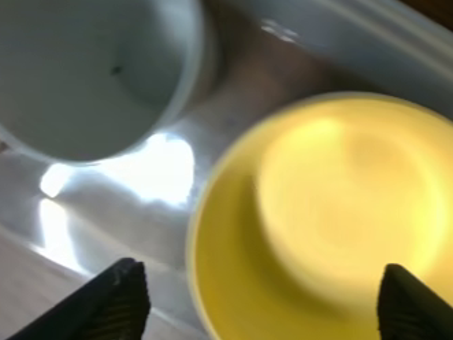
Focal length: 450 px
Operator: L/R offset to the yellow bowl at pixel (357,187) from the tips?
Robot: 4.5 cm to the right
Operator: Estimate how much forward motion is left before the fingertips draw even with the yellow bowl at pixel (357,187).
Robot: 10.3 cm
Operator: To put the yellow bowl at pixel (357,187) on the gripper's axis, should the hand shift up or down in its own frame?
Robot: down
